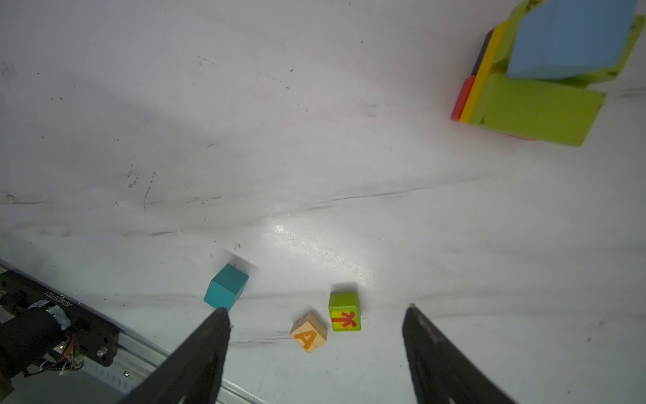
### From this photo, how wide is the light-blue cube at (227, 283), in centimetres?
3.3cm, roughly.

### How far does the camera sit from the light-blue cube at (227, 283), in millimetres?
The camera is 240mm from the light-blue cube at (227, 283).

